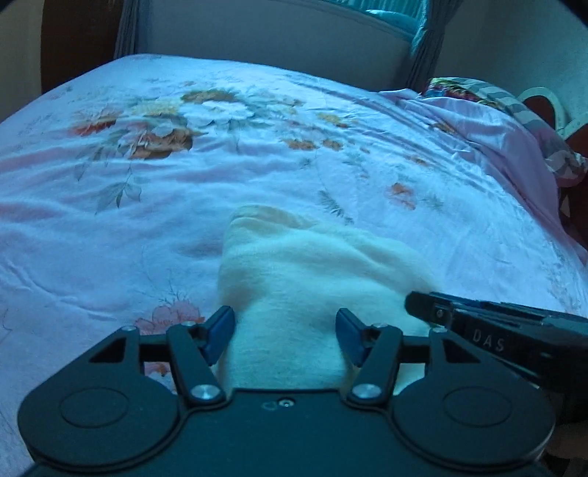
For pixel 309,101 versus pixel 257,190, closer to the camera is pixel 257,190.
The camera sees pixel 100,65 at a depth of 4.1 ft.
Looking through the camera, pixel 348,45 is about 4.5 ft away.
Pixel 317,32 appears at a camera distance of 4.3 ft.
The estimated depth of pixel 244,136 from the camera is 1.2 ft.
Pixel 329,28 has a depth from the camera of 4.3 ft.
